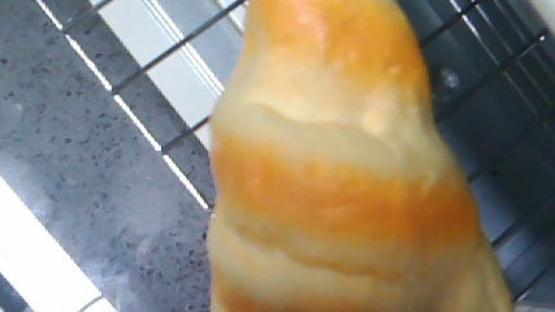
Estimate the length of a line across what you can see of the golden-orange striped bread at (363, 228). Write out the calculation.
Physical size ≈ 5.0 cm
Endpoints: (214, 283), (468, 191)
Size in the image = √((468 − 214)² + (283 − 191)²) = 270 px
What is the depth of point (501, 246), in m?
0.276
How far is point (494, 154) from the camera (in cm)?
28.1
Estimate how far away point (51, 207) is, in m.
0.254
